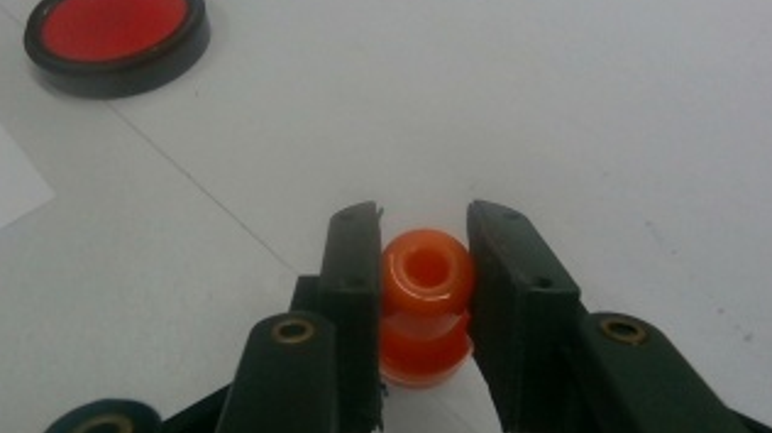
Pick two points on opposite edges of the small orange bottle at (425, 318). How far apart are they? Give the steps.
Physical size ≈ 2.9 cm
Opposite edges: (424, 388), (428, 231)
Size in pixels = sqrt((428 - 424)^2 + (388 - 231)^2) = 157 px
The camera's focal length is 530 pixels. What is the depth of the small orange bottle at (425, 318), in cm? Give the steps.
Distance = focal length * physical size / size in pixels = 530 * 2.9 / 157 = 9.8 cm
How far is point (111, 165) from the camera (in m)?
0.182
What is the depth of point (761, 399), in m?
0.136
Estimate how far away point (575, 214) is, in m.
0.169
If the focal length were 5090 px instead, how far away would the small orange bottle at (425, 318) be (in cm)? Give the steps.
Distance = focal length * physical size / size in pixels = 5090 * 2.9 / 157 = 94.0 cm
